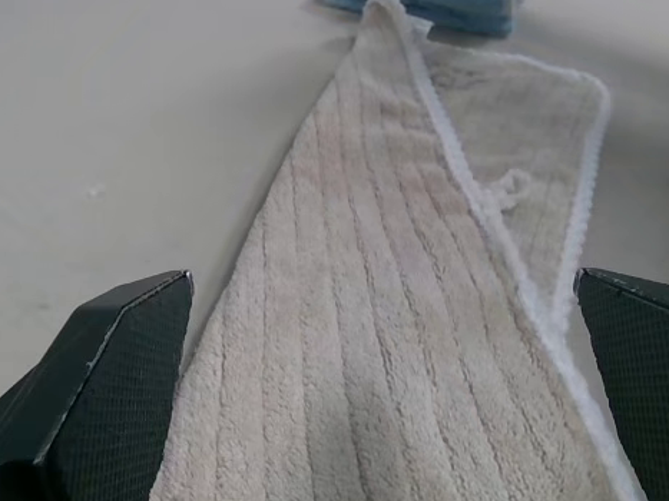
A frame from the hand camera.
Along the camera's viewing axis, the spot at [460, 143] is 27.8 cm out.
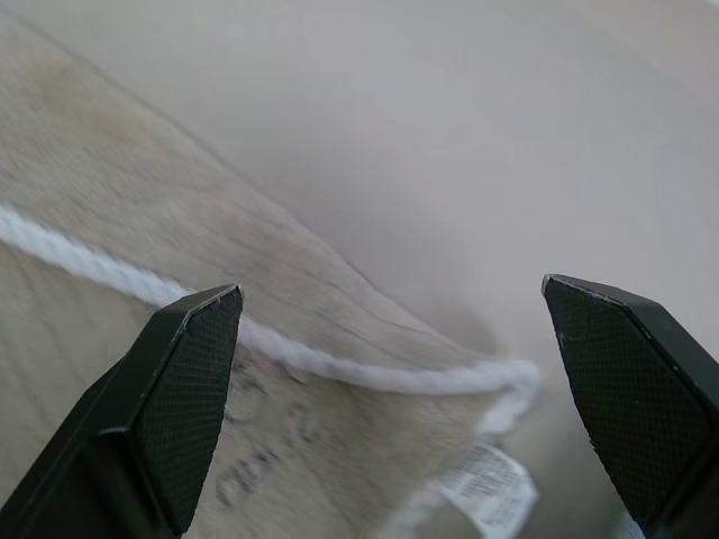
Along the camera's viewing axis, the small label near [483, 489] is 13.3 cm out.
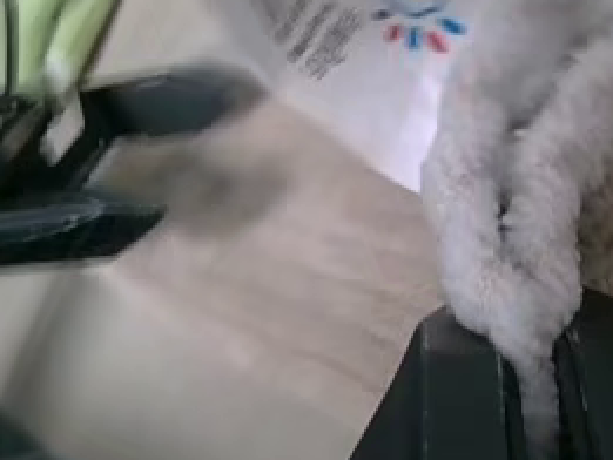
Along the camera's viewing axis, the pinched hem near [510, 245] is 8.0 cm out.
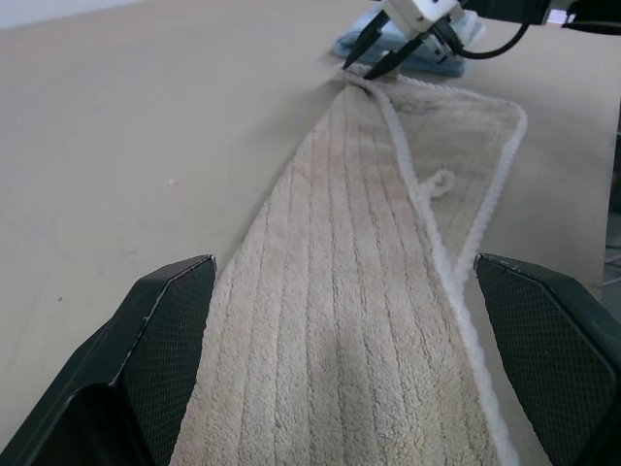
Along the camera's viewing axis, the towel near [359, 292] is 17.8 cm out.
